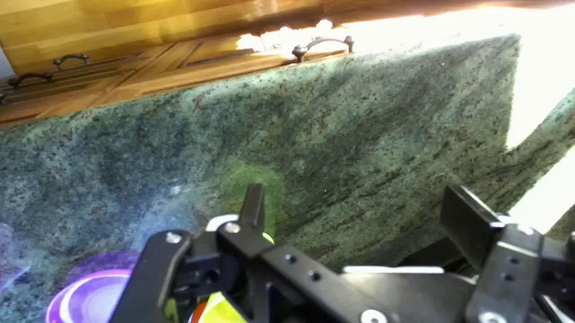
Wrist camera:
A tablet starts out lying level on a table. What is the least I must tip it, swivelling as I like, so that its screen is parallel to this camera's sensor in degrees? 27°.
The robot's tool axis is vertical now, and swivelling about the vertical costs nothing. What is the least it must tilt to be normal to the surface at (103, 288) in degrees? 4°.
